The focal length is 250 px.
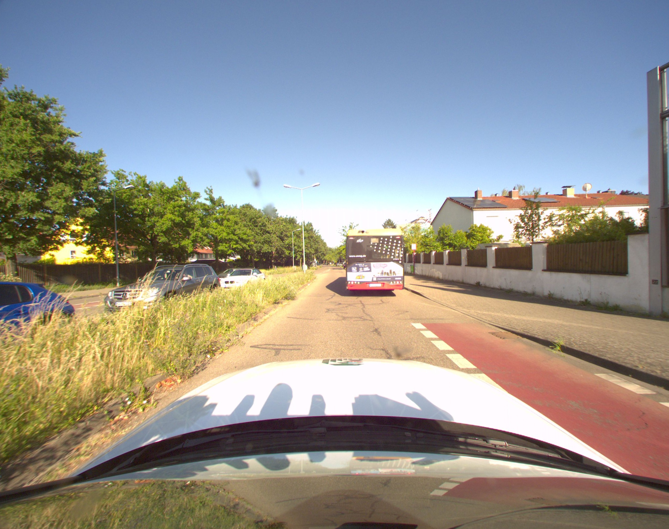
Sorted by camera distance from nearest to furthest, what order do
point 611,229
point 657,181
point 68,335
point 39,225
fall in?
point 68,335 → point 657,181 → point 611,229 → point 39,225

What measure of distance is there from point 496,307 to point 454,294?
317cm

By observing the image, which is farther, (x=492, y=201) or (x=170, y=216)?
(x=492, y=201)

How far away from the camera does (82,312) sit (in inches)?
145

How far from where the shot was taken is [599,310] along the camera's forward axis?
21.3ft

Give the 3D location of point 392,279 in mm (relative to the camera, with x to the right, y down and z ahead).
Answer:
(2271, 691, 10611)

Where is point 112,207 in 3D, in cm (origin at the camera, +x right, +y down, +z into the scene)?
(-2028, -491, 2244)

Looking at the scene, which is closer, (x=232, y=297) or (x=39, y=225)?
(x=232, y=297)

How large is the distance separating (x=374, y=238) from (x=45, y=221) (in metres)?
20.1

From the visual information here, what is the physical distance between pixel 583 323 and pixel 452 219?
2385 cm

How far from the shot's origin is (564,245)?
8.26 metres

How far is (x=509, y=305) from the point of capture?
8.04 meters

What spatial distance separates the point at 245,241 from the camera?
40416mm

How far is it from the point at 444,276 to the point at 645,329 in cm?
1320

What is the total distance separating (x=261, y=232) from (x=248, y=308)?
1752 inches

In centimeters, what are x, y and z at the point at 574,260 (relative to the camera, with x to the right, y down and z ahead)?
(740, -7, 786)

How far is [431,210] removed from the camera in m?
52.8

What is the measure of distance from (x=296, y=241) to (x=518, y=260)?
50695 mm

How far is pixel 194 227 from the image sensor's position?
27.1 metres

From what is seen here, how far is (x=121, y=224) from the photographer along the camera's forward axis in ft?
75.2

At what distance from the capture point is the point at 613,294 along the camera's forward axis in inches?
262

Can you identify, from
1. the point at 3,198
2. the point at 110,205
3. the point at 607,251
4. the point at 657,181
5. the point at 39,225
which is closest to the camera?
the point at 657,181

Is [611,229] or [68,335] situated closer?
[68,335]
